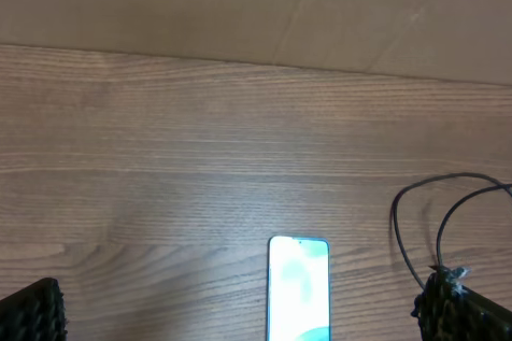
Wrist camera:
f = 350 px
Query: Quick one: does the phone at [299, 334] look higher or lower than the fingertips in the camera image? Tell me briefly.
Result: In the camera image, the phone at [299, 334] appears lower than the fingertips.
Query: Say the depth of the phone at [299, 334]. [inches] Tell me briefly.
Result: 15.9 inches or so.
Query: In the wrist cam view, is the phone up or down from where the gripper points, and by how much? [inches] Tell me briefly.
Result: Just 10.7 inches down.
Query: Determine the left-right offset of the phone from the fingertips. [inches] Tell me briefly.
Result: Around 3.1 inches right.
